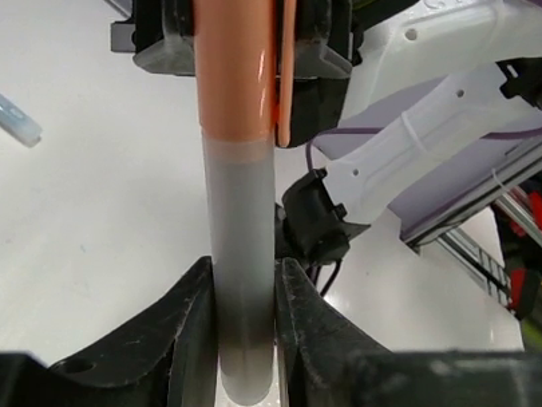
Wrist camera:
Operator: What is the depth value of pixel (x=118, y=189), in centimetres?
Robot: about 55.3 centimetres
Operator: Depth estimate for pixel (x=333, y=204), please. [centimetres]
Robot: about 52.6 centimetres
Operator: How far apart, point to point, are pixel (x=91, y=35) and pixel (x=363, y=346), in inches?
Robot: about 26.6 inches
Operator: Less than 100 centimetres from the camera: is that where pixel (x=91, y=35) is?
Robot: yes
